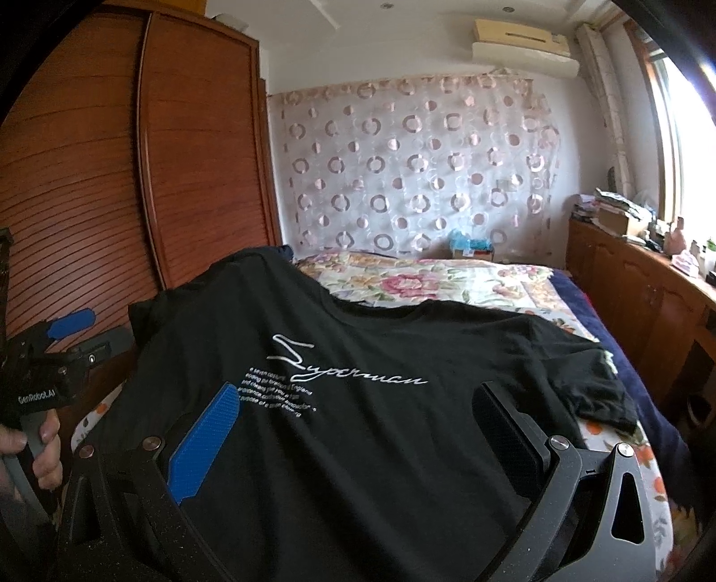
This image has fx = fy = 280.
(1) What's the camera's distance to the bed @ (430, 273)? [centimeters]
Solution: Around 128.2 cm
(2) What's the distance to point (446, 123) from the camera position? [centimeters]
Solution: Around 161.2 cm
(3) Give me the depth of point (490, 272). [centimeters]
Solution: Around 124.6 cm
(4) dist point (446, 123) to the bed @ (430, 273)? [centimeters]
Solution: Around 122.7 cm
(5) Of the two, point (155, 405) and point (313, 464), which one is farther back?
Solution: Point (155, 405)
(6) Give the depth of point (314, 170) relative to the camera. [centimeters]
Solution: Around 200.7 cm
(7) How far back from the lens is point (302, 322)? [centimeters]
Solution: Around 39.4 cm
